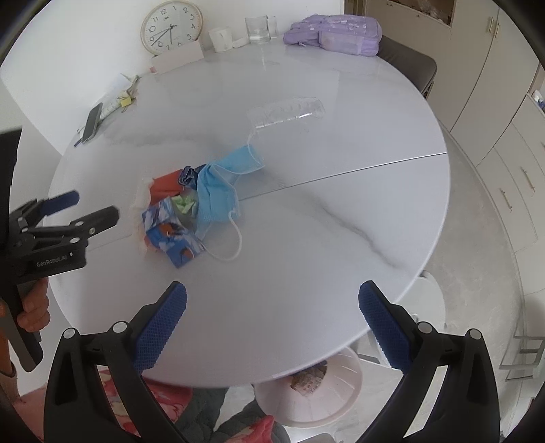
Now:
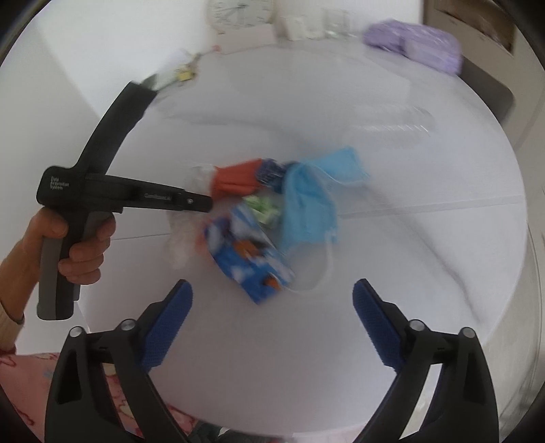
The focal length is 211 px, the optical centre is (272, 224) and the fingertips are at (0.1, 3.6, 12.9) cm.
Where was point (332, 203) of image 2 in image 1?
[232, 189]
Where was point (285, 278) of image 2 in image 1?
[195, 250]
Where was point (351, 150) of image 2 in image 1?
[247, 146]
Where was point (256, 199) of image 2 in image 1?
[180, 198]
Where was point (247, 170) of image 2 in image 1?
[173, 178]
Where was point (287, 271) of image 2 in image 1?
[197, 244]
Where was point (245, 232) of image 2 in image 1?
[167, 219]
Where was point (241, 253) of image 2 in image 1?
[164, 234]
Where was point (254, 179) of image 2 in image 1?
[177, 183]
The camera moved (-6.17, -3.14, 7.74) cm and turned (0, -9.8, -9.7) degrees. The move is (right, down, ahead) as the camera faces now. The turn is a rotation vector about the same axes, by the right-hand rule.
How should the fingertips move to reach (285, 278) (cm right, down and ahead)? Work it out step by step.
In image 1: (195, 250)
Lens distortion: too large to triangulate
Depth by eye ≈ 20.4 cm
Right of the camera ≈ 1.2 cm
Down from the camera ≈ 5.4 cm
Offset = (right, down, depth) - fingertips = (1.2, 5.4, 20.4) - (0.1, 3.6, 12.9) = (1.1, 1.8, 7.5) cm
Is that point where the fingertips would close? no
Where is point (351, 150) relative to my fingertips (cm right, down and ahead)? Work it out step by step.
In image 1: (247, 146)
Lens distortion: too large to triangulate
Depth by eye ≈ 23.8 cm
Right of the camera ≈ 9.9 cm
Down from the camera ≈ -9.3 cm
Offset = (right, down, depth) - fingertips = (9.9, -9.3, 23.8) - (0.1, 3.6, 12.9) = (9.8, -12.9, 10.9) cm
Is that point where the fingertips would close? no
